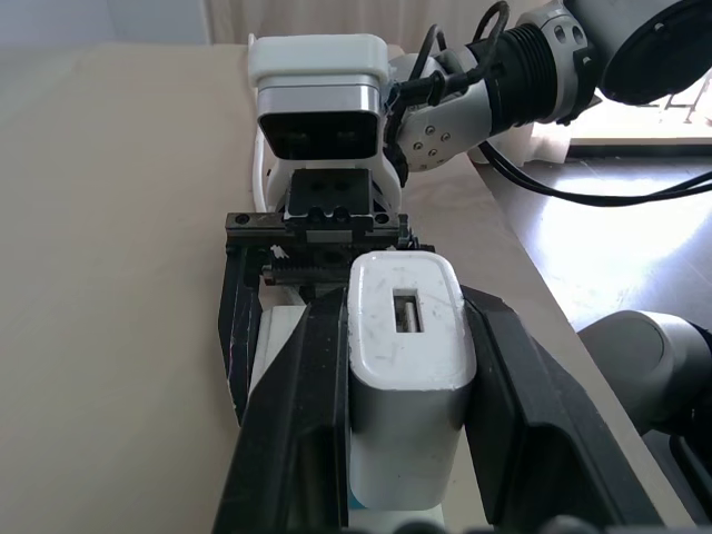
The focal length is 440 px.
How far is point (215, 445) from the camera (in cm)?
16.5
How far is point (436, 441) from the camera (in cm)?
8.2
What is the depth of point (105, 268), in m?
0.243
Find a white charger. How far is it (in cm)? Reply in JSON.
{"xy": [405, 377], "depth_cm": 7.3}
